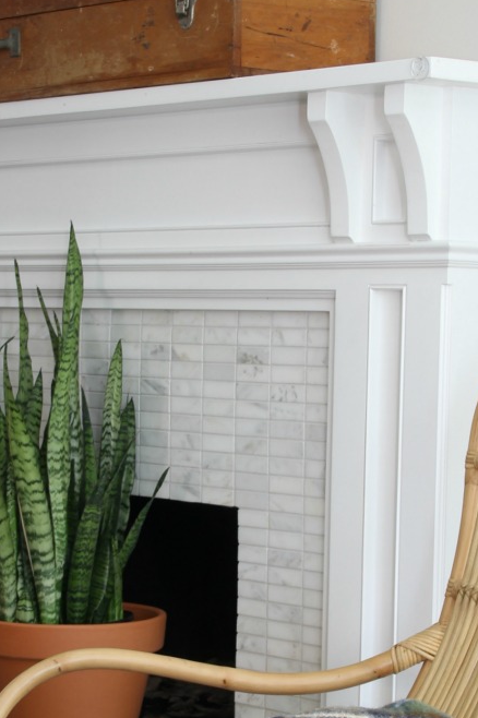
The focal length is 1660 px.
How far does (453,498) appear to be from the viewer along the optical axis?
7.84 ft

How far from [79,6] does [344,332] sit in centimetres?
74

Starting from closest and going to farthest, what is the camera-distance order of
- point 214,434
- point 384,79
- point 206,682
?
point 206,682, point 384,79, point 214,434

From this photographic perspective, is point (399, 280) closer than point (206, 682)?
No

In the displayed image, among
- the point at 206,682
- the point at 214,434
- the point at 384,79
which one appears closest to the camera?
the point at 206,682

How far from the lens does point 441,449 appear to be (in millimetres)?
2364

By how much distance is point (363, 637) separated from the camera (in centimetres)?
244

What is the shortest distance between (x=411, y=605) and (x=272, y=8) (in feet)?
3.00

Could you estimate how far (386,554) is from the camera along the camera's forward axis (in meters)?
2.43

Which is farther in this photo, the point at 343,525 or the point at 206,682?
the point at 343,525

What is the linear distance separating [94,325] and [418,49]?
0.76 meters

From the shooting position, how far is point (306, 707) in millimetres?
2568

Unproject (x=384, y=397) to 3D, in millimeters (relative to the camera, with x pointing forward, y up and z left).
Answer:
(2441, -57, -214)

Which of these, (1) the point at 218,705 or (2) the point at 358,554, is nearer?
(2) the point at 358,554

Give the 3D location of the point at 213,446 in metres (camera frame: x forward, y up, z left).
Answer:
(2.74, -0.15, 0.04)

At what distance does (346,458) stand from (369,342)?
0.59 feet

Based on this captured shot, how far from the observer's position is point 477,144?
2.37 meters

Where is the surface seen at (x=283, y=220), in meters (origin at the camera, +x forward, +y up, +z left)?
(2.57, 0.21, -0.07)

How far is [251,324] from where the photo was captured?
2.66 m

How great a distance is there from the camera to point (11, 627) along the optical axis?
8.53ft

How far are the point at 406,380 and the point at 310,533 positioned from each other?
1.08ft

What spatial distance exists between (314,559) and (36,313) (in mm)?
774

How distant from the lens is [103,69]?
107 inches
